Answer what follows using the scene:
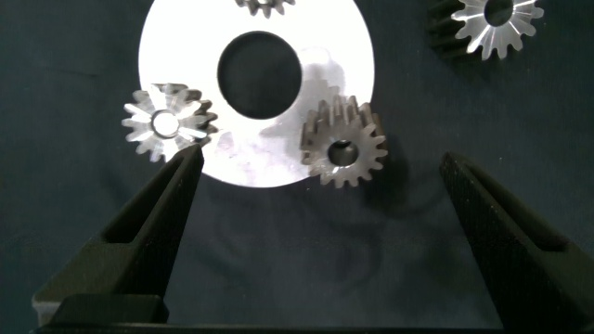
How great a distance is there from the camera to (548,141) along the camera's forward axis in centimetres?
21.1

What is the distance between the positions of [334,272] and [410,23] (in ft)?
0.58

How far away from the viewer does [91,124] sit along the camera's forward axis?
187 mm

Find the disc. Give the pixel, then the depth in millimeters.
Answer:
(186, 56), 172 millimeters

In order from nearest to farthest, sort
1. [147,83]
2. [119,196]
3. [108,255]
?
[108,255] < [147,83] < [119,196]

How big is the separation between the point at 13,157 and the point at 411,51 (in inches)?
10.25

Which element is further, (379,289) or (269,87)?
(379,289)

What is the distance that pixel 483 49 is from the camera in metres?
0.16

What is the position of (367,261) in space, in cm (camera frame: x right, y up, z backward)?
(5.3, -7.1, -22.6)

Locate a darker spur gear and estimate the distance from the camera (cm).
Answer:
[344,147], 15.7 cm

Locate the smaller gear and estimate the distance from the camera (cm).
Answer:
(497, 22), 15.9 cm

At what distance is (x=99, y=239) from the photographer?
0.07 meters

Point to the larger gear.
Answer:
(165, 122)

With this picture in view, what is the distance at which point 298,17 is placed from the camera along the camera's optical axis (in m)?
0.17

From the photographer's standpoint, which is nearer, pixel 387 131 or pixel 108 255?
pixel 108 255

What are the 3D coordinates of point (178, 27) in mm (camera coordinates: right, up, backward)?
(-67, 78, -168)

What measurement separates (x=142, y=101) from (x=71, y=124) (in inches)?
2.90

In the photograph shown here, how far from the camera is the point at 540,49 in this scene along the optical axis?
19.3 cm

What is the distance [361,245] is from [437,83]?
124mm

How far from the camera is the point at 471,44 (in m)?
0.16

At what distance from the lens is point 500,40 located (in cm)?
16.0
